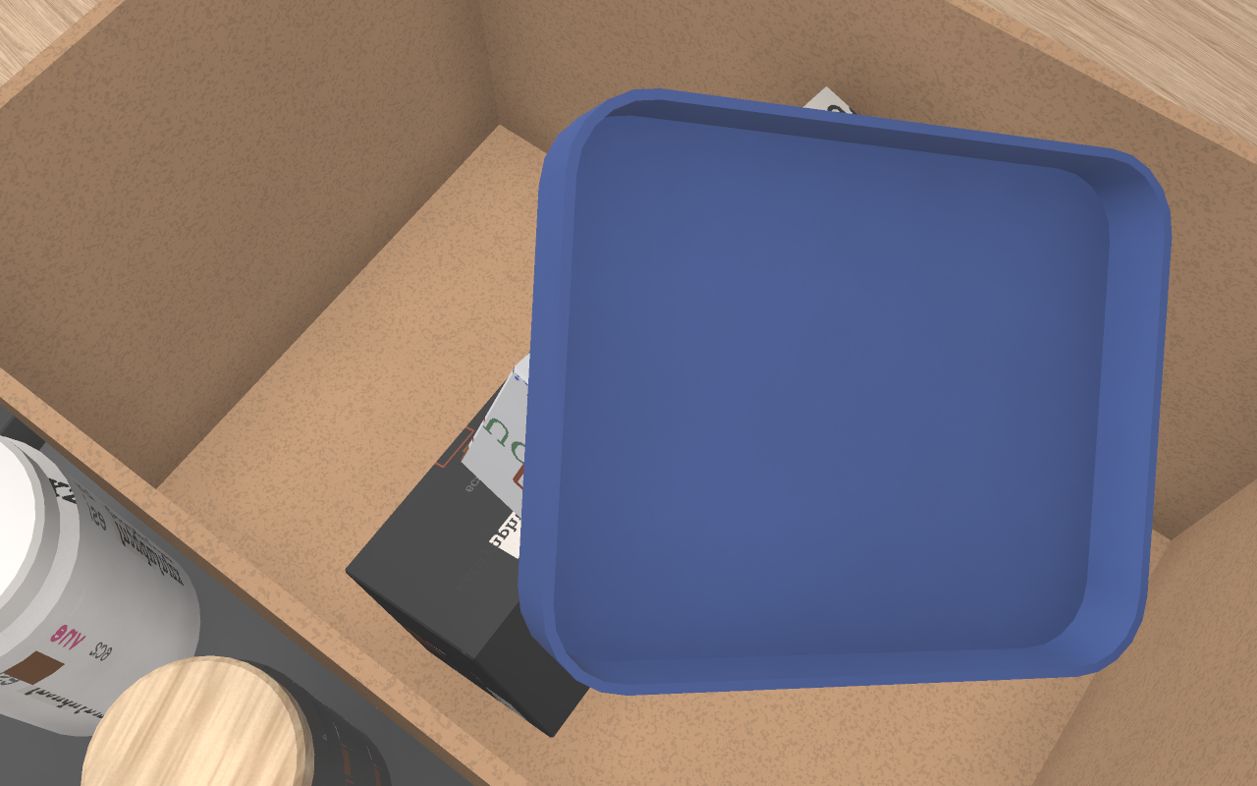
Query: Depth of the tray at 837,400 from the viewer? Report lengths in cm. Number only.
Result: 31.8
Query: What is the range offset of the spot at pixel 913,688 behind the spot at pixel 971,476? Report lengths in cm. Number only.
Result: 15.7
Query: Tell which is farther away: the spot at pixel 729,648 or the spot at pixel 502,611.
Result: spot at pixel 502,611
